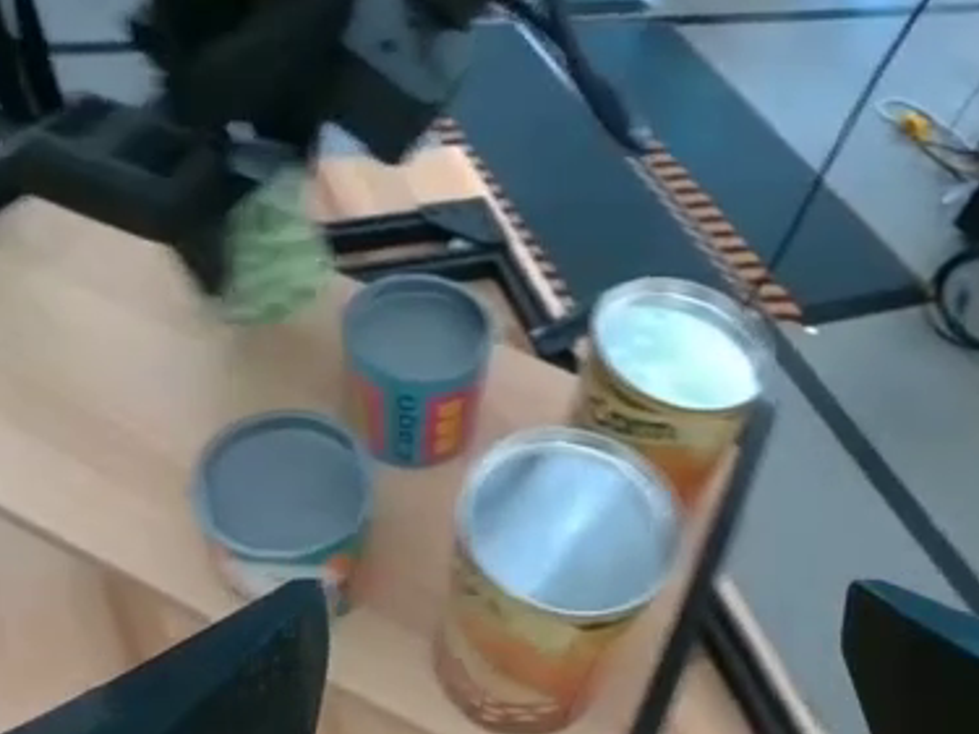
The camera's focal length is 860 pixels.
After flipping this image so left swaps with right, is the corn can seen at (677, 353) on the right or left?
A: right
B: left
B
If my eyes are on the blue can seen at (416, 325) and I'm where the camera is, should I glance right or left to spot the corn can seen at (677, 353)?
A: right
B: left
A
From the wrist camera's view, if the gripper slides right, is it moving toward or away from the blue can seen at (416, 325)?
A: away from
B: toward
A
